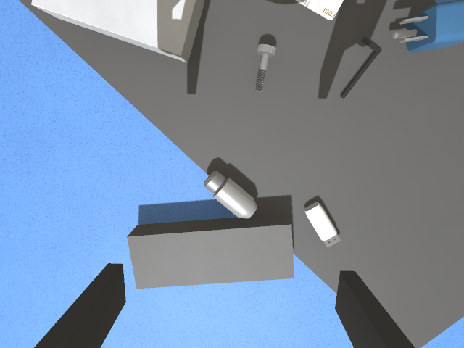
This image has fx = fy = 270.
Relative to where the gripper currently aims, the bolt seen at <264, 62> lies 2.4 cm to the right and 11.1 cm up.
Per the wrist feed, pointing the jaws at the plug seen at <434, 27> needs a move up.
To bring the tool in line with the hex key seen at <365, 66>, nudge it right.
The forward distance from the fingertips along the tool axis to the bolt seen at <264, 62> is 12.5 cm.
The horizontal and vertical correction to target the block seen at <135, 21> is 6.9 cm to the left and 13.6 cm up.
